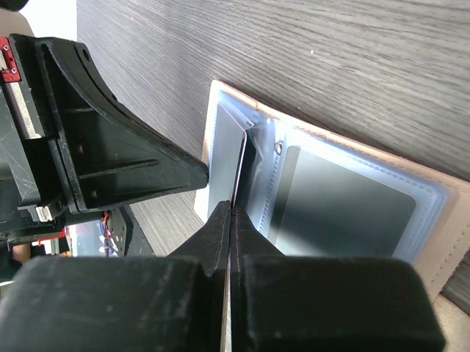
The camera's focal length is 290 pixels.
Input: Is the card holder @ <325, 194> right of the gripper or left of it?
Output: right
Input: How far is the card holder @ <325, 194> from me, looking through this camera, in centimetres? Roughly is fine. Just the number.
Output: 12
